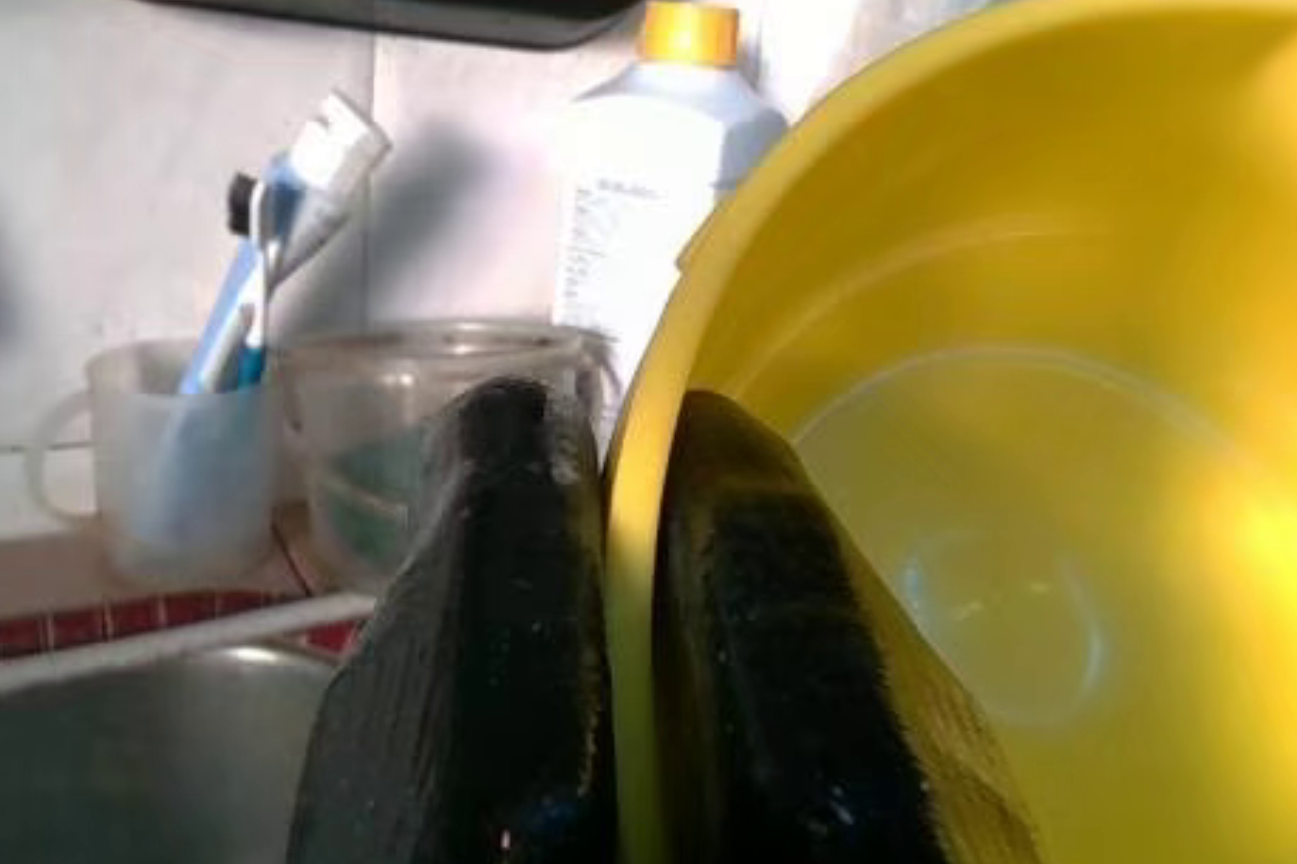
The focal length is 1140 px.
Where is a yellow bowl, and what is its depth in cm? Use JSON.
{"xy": [1066, 290], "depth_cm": 13.5}
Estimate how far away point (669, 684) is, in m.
0.070
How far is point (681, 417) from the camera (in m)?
0.083
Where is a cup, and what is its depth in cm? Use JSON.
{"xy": [185, 463], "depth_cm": 41.6}
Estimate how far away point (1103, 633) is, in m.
0.139
